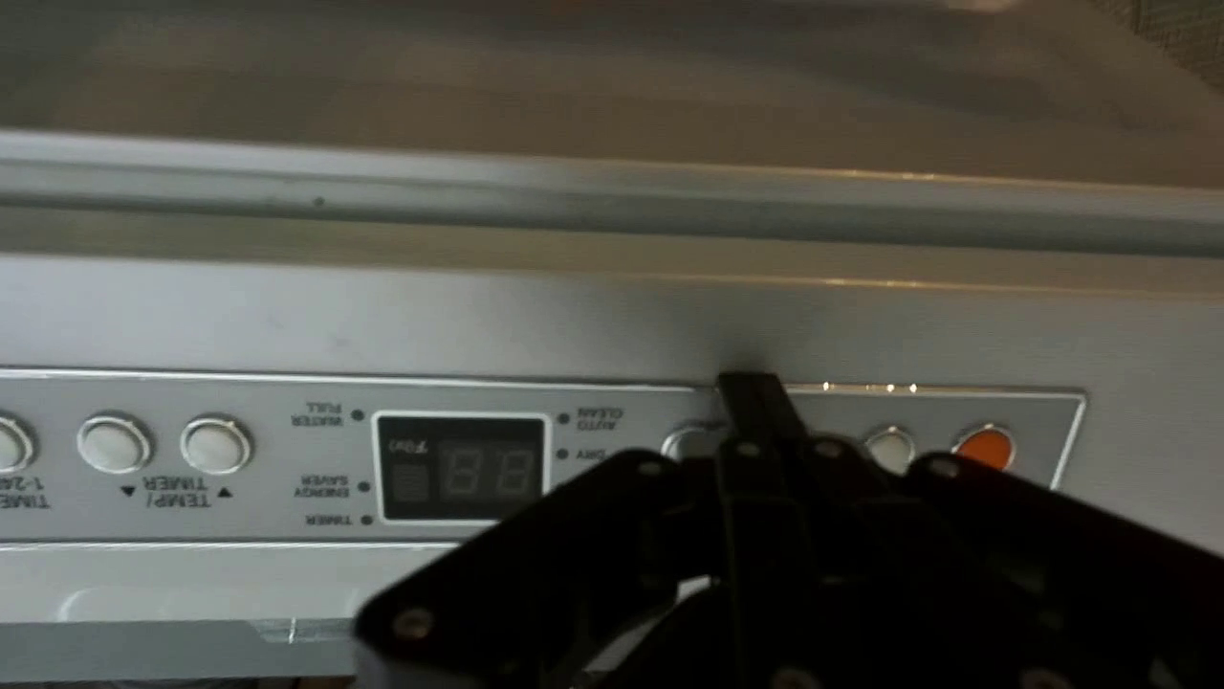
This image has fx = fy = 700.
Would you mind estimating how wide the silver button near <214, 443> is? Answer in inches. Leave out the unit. 0.6
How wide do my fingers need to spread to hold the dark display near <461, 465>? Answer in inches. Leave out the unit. 1.6
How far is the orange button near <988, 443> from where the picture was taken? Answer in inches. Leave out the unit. 7.2
